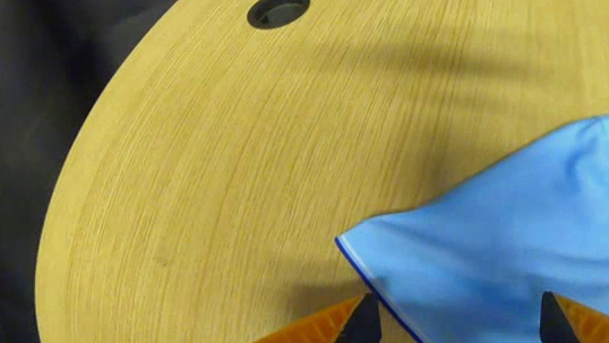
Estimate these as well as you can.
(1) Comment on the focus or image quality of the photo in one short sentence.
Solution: The image is somewhat soft and grainy, with fine detail slightly blurred.
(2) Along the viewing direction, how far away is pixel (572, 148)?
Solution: 0.160 m
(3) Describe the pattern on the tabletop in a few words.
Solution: fine streaky wood grain
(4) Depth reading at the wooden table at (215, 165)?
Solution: 0.230 m
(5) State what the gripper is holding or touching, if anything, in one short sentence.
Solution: The gripper's fingers are open with nothing clearly held between them, though they are over or close to a blue cloth.
